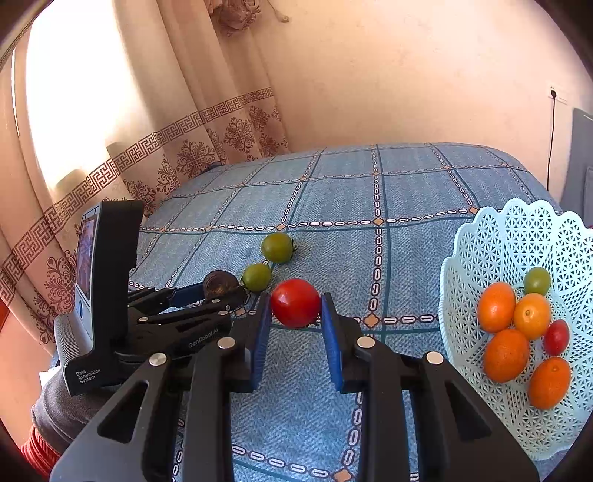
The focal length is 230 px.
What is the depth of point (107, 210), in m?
0.091
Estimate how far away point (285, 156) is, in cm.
53.3
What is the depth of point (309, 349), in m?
0.173
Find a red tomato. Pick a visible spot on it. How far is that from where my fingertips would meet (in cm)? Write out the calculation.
Where the fingertips would meet: pixel (295, 306), depth ≈ 12.9 cm
Red tomato: pixel (295, 302), depth ≈ 11.4 cm
Ahead = object depth − fingertip depth = 11.4 − 12.9 = -1.5 cm
Right of the fingertips ≈ 0.0 cm
Down from the fingertips ≈ -0.6 cm
Straight-line distance = √(ahead² + right² + down²) = √((-1.5)² + 0.0² + (-0.6)²) = 1.6 cm
